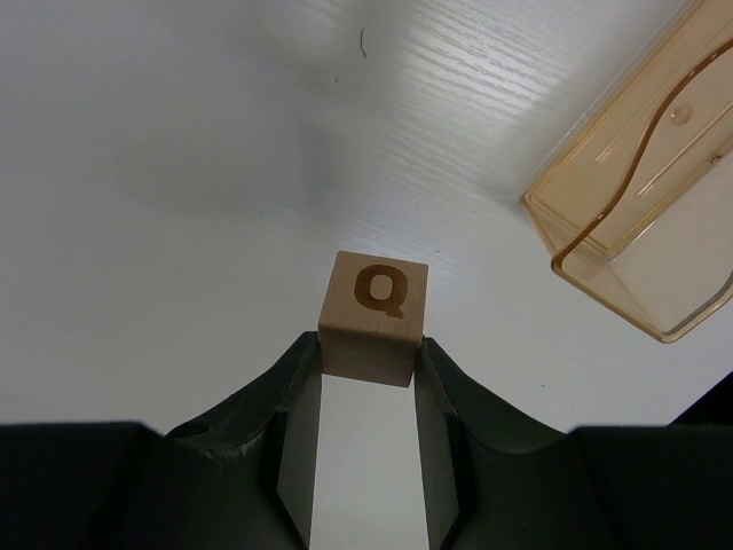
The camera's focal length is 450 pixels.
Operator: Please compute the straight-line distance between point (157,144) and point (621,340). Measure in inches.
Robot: 11.6
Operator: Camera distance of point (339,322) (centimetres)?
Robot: 13.1
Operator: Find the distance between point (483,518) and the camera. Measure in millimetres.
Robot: 62
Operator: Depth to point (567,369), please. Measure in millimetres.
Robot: 304
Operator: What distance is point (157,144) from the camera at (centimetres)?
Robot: 21.5
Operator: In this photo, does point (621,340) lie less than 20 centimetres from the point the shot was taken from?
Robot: nope
